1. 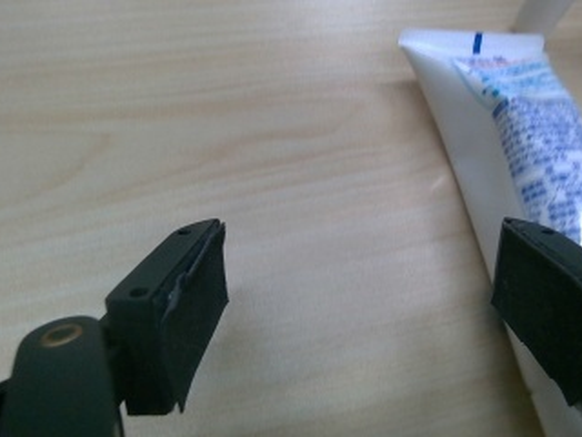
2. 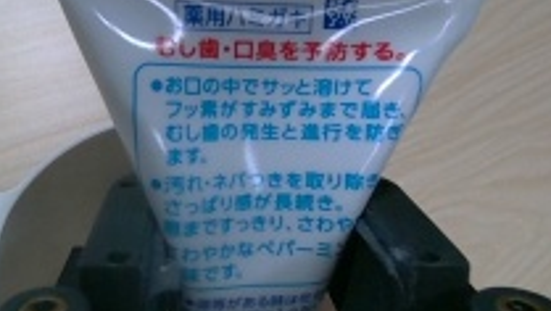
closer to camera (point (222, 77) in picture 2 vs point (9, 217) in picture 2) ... point (222, 77) in picture 2
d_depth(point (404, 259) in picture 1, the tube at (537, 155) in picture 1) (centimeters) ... 2.9
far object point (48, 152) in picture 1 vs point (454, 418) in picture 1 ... point (48, 152) in picture 1
